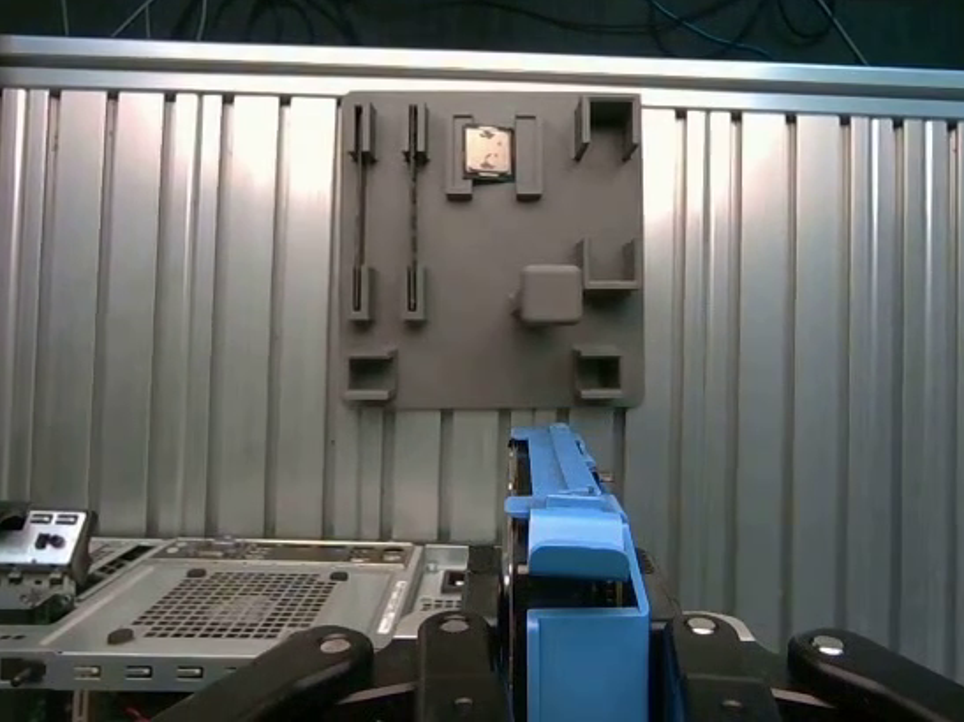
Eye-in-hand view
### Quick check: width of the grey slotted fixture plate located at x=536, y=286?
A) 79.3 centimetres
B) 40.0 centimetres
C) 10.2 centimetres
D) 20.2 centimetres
D

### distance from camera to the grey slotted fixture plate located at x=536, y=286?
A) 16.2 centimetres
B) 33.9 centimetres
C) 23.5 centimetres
B

